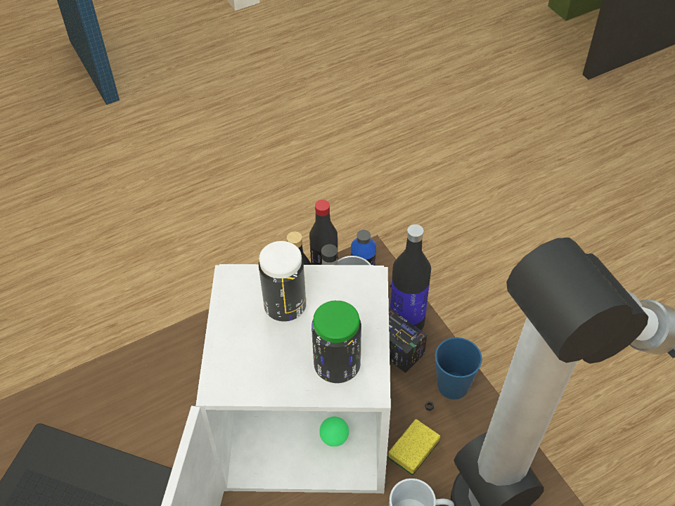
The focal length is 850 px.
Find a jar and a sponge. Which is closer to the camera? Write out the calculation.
Jar: pixel (283, 281), depth: about 134.3 cm
Sponge: pixel (414, 447), depth: about 161.8 cm
Depths: 134.3 < 161.8
Answer: jar
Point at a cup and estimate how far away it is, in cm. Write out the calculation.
Pixel: (456, 363)
Endpoints: (458, 337), (458, 398)
Size in the image = 398 - 337 = 61 px
Physical size: about 12.3 cm
Depth = focal length * physical size / size in the image = 850 * 12.3 / 61 = 171.4 cm
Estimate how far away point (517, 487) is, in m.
1.407
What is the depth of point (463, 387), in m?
1.662
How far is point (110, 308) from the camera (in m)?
2.721
